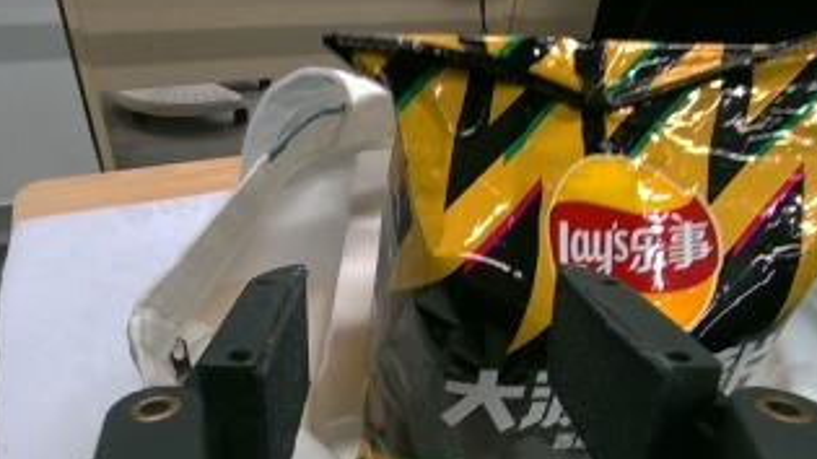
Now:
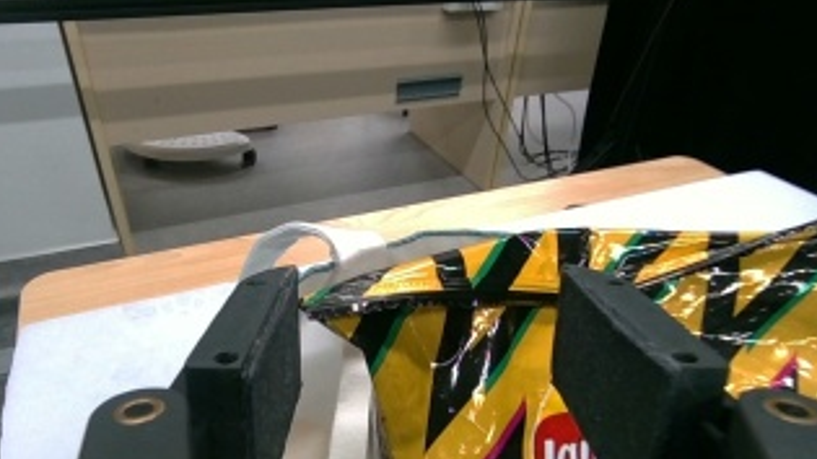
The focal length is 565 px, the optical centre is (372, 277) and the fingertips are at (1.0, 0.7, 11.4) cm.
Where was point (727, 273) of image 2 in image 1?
[737, 86]
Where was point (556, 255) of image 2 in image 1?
[571, 59]
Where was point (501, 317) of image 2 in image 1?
[520, 100]
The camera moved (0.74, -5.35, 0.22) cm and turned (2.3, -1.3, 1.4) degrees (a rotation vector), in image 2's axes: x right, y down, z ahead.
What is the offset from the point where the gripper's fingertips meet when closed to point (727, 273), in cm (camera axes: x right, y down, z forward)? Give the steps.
Same point in image 1: (737, 86)
Lens distortion: small
Without the rotation = (737, 86) rotated by (-2.3, 1.3, -1.4) degrees = (746, 99)
Disparity in y = 99 − 273 = -174 px
Pixels from centre = 99 − 277 = -178 px
Depth = (focal length × move down − pixels from centre × move ahead) / disparity = (565 × (-5.35) − (-178) × 0.22) / (-174) = (-3022.75 − (-39.16)) / (-174) = -2983.59 / (-174) = 17.1 cm
Right of the camera ≈ 10.9 cm
Down from the camera ≈ -0.1 cm
Offset = (right, down, depth) − fingertips = (10.9, -0.1, 17.1) − (1.0, 0.7, 11.4) = (9.9, -0.8, 5.7) cm
Between the fingers? no
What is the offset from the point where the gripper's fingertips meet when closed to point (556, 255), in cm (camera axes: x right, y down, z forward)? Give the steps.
Same point in image 1: (571, 59)
Lens distortion: small
Without the rotation = (571, 59) rotated by (-2.3, 1.3, -1.4) degrees = (577, 78)
Disparity in y = 78 − 255 = -177 px
Pixels from centre = 78 − 277 = -199 px
Depth = (focal length × move down − pixels from centre × move ahead) / disparity = (565 × (-5.35) − (-199) × 0.22) / (-177) = (-3022.75 − (-43.78)) / (-177) = -2978.97 / (-177) = 16.8 cm
Right of the camera = (x − centre x) × depth / focal length = (556 − 372) × 16.8 / 565 = 5.5 cm
Down from the camera = (y − centre y) × depth / focal length = (255 − 277) × 16.8 / 565 = -0.7 cm
Offset = (right, down, depth) − fingertips = (5.5, -0.7, 16.8) − (1.0, 0.7, 11.4) = (4.5, -1.4, 5.4) cm
Between the fingers? no
